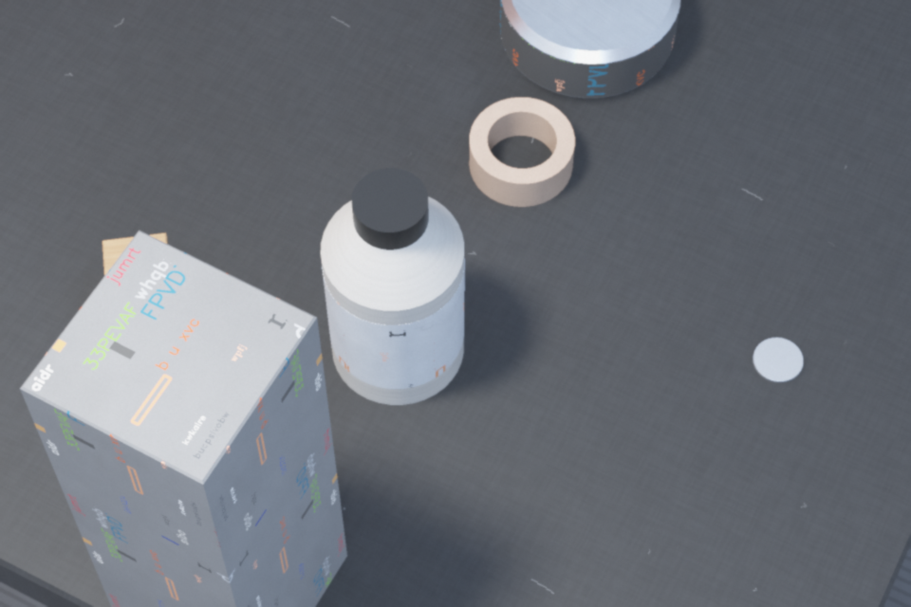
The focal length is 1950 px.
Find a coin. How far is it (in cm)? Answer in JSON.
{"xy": [777, 359], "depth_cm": 85.2}
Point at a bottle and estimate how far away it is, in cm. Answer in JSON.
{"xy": [395, 289], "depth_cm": 76.9}
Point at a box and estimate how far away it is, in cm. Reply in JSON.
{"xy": [193, 437], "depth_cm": 61.2}
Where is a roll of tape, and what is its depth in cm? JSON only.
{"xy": [521, 123], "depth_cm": 90.7}
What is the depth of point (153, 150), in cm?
91.1
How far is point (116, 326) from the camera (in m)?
0.633
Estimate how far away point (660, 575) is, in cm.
80.3
